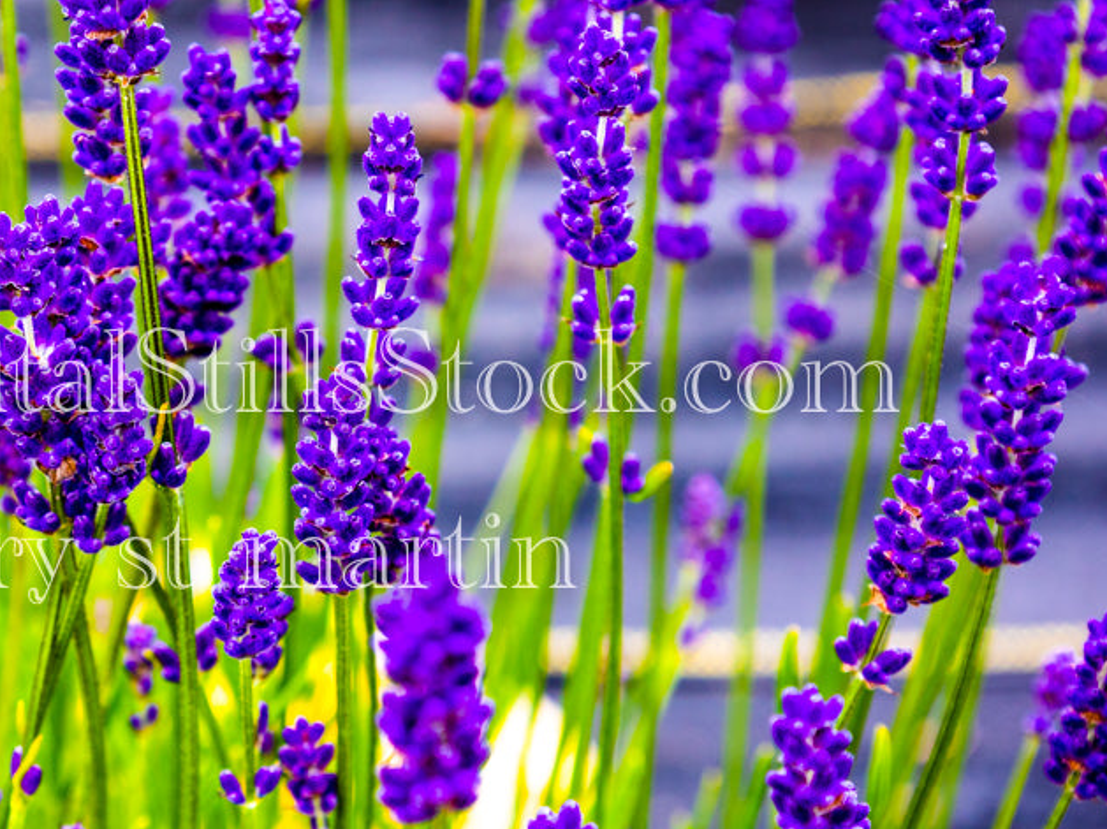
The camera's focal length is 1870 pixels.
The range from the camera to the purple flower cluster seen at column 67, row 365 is 31.7 centimeters.
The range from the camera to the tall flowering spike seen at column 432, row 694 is 26.7 centimeters.
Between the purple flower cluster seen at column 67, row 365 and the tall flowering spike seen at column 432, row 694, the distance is 9.1 centimeters.
